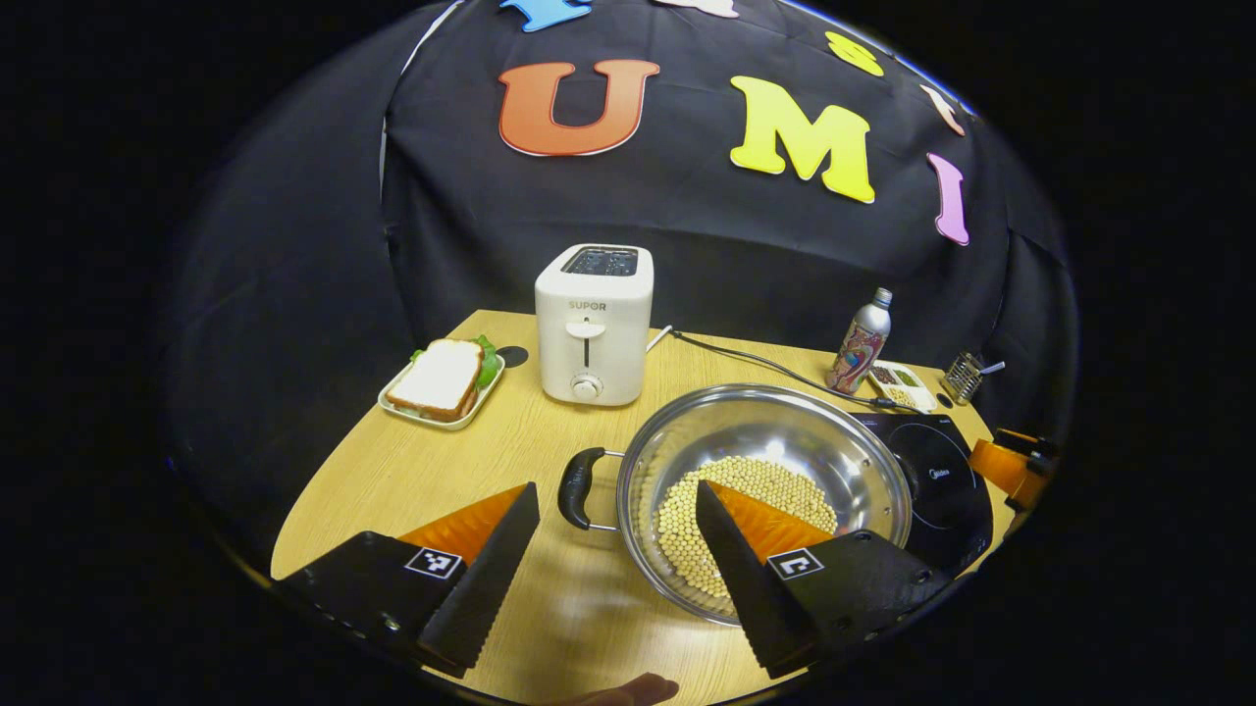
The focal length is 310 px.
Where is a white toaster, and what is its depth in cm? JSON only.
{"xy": [595, 285], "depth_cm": 29.5}
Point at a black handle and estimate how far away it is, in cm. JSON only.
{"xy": [577, 474], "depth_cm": 20.5}
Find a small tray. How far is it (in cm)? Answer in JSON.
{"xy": [407, 413], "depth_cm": 29.5}
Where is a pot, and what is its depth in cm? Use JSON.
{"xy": [769, 423], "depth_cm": 29.2}
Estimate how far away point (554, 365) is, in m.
0.333
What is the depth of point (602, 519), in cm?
24.1
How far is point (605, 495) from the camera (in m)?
0.264
